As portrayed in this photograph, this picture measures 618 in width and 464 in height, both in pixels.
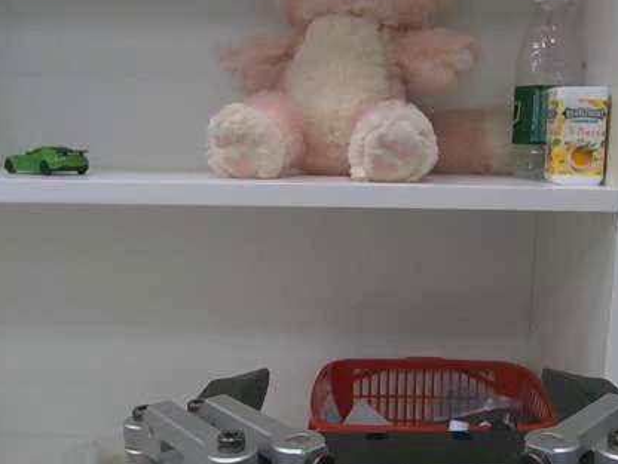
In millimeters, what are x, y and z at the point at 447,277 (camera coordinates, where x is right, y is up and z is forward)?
(169, -55, 701)

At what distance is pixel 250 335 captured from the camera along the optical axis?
0.741 m

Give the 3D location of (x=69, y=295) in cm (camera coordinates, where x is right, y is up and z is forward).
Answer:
(-29.4, -7.9, 76.1)

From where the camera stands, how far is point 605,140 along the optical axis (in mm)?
458

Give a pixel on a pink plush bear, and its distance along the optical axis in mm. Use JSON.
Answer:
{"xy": [342, 46], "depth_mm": 552}

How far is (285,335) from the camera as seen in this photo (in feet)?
2.414

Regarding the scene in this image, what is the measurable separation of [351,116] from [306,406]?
1.284 feet

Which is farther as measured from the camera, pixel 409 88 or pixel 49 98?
pixel 49 98

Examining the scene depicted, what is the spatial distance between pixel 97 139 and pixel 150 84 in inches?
3.63

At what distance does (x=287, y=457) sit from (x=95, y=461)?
0.653 m

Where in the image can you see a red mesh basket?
(433, 394)

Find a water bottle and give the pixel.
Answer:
(551, 76)

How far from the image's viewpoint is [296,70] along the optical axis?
56.6 cm

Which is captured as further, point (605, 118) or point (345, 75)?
point (345, 75)

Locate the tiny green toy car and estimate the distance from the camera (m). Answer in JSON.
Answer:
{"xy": [45, 158], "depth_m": 0.538}

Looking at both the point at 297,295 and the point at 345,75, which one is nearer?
the point at 345,75

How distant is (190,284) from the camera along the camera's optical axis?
74.0 cm

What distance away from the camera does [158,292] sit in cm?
74.6

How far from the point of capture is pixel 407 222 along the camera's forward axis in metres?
0.696

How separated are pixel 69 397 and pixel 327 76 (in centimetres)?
53.6

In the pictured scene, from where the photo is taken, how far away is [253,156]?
499mm
